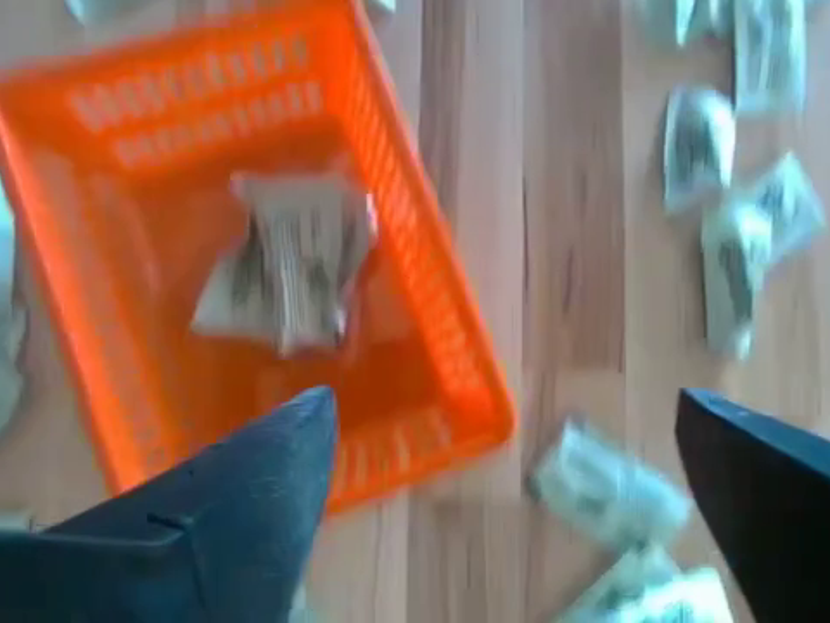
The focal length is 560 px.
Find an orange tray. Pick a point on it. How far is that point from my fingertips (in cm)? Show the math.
Where the fingertips would meet: at (514, 410), depth ≈ 10.9 cm
Orange tray: at (127, 127), depth ≈ 19.1 cm
Ahead = object depth − fingertip depth = 19.1 − 10.9 = 8.2 cm
Right of the fingertips ≈ -12.5 cm
Down from the fingertips ≈ -8.3 cm
Total distance = √(ahead² + right² + down²) = √(8.2² + (-12.5)² + (-8.3)²) = 17.1 cm
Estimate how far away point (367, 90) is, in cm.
18.3
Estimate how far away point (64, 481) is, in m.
0.20
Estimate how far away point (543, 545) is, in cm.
22.1
